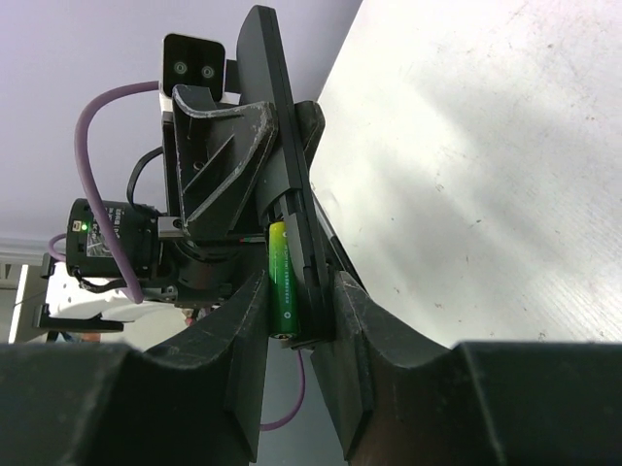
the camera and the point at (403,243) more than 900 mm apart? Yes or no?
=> no
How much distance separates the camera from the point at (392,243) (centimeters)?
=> 39.1 cm
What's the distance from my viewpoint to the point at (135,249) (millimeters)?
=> 265 mm
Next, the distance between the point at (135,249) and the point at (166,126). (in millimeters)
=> 90 mm
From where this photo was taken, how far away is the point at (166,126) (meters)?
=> 0.235 m
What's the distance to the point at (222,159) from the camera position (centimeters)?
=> 18.3 cm
